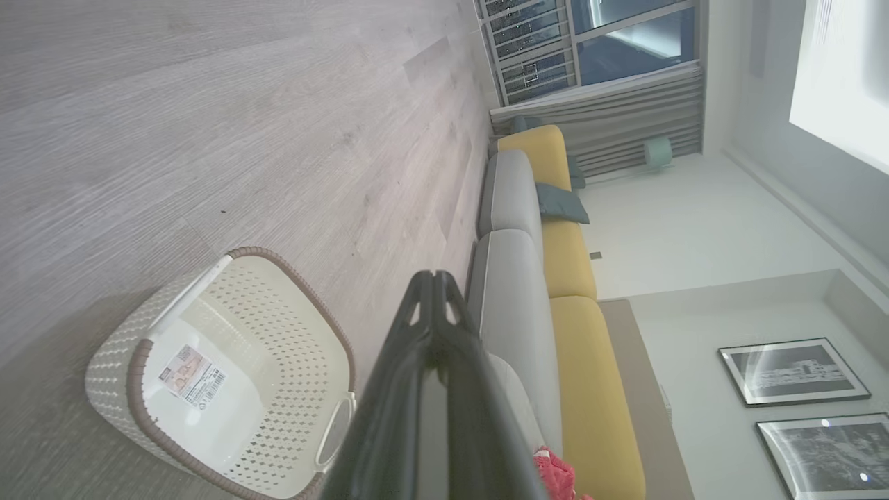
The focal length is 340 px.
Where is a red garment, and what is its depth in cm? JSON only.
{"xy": [557, 473], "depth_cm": 65.5}
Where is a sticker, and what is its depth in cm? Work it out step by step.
Position in the image: (192, 377)
Opposite edges: (169, 361), (216, 393)
Size in pixels = sqrt((216 - 169)^2 + (393 - 361)^2) = 57 px
Real size ≈ 8.1 cm
Depth = focal length * real size / size in pixels = 340 * 8.1 / 57 = 48.3 cm
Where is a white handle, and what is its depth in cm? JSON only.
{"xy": [347, 398], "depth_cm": 53.4}
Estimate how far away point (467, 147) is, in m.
2.436
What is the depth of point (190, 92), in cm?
54.3
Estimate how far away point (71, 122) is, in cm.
38.6
